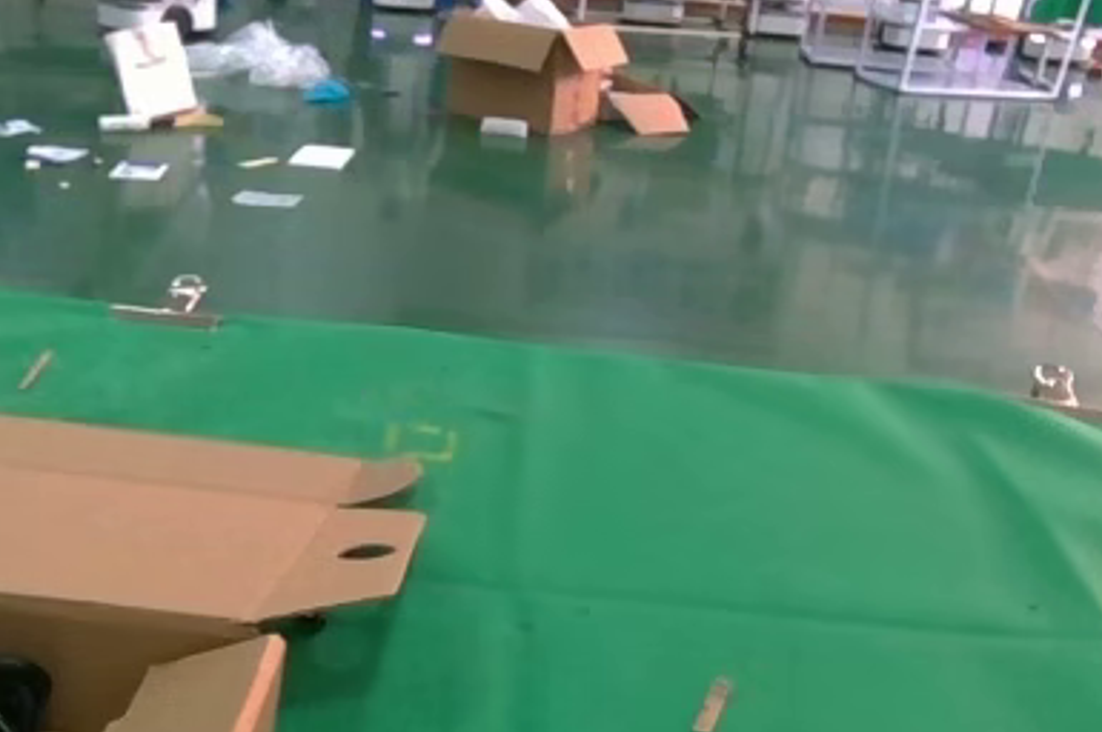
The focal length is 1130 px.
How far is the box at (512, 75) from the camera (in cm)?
412.6
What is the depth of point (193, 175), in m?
3.45
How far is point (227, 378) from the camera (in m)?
0.68
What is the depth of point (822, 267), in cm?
320.8
